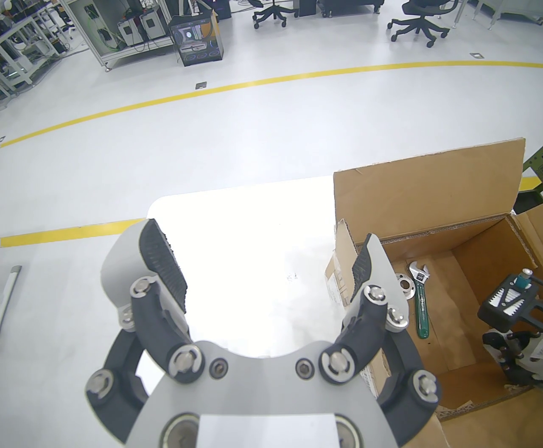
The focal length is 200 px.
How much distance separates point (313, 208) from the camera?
1.774 feet

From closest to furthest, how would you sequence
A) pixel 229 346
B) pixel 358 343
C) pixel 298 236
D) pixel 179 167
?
pixel 358 343 → pixel 229 346 → pixel 298 236 → pixel 179 167

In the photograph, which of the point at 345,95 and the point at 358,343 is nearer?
the point at 358,343

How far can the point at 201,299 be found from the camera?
1.535 ft

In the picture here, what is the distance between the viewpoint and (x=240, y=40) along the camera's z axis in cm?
243.1

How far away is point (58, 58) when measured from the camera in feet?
9.630

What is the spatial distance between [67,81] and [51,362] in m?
3.468

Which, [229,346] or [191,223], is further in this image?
[191,223]

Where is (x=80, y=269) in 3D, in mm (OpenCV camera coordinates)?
(-1158, 269, 1219)

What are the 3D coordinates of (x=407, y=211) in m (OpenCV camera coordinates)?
(0.219, -0.024, 0.304)

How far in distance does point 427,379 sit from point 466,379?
40.8 cm

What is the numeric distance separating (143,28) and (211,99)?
1.475m

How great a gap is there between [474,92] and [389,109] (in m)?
0.911

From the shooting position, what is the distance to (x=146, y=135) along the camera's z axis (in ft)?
5.657

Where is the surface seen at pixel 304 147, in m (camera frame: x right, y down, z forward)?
(0.297, -0.583, 1.478)

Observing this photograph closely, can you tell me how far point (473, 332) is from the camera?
1.207ft

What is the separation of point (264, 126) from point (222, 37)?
1966mm

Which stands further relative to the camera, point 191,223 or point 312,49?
point 312,49

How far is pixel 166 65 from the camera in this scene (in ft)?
7.512

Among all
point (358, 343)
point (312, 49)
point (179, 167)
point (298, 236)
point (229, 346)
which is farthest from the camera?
point (312, 49)

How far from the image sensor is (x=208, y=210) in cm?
57.5

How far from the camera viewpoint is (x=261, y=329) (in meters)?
0.426

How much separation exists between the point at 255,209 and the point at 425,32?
10.573ft
